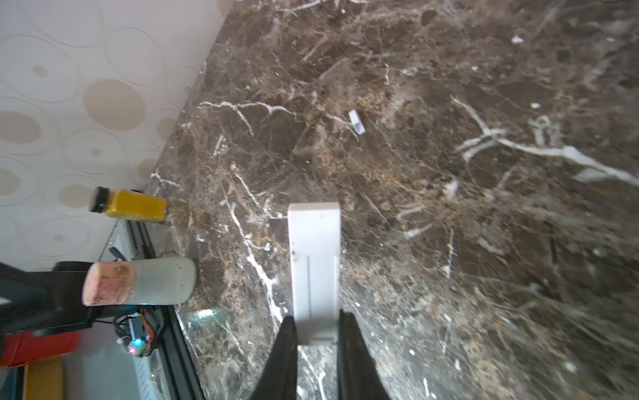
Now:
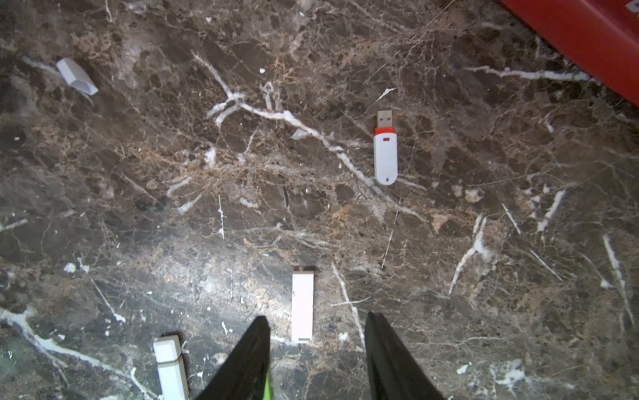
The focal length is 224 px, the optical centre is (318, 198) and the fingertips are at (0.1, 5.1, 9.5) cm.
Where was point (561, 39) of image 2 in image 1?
out of view
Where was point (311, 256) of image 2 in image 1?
[597, 356]
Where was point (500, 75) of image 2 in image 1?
out of view
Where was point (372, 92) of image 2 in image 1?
out of view
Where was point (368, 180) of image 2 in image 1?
out of view
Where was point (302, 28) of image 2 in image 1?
[609, 54]
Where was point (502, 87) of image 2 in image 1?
out of view
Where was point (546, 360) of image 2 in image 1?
out of view
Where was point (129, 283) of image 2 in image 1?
[343, 288]
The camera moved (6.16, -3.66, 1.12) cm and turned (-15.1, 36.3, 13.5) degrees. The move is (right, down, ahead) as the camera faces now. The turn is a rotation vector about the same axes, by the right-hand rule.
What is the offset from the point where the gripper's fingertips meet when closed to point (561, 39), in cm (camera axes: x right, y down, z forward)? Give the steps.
In image 1: out of view, so can't triangulate
Depth ≈ 16.6 cm
Right of the camera ≈ 18.1 cm
Down from the camera ≈ -11.0 cm
Offset = (right, down, depth) − fingertips = (18.1, -11.0, 16.6) − (0.1, 5.1, 9.5) = (18.0, -16.1, 7.1) cm
Between the fingers? no
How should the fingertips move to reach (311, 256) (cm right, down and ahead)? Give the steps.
In image 1: (597, 356)
Lens distortion: small
Without the rotation = (597, 356) rotated by (15.1, -36.3, -13.5) degrees = (379, 215)
Shift in x = 379 − 311 = 68 px
Pixels from centre = 379 − 318 = 61 px
Depth = (focal length × move right − pixels from centre × move ahead) / shift = (224 × 6.16 − 61 × 1.12) / 68 = (1379.84 − 68.32) / 68 = 1311.52 / 68 = 19.3 cm
Right of the camera ≈ -0.6 cm
Down from the camera ≈ 4.7 cm
Offset = (right, down, depth) − fingertips = (-0.6, 4.7, 19.3) − (0.1, 5.1, 9.5) = (-0.7, -0.4, 9.8) cm
Between the fingers? no
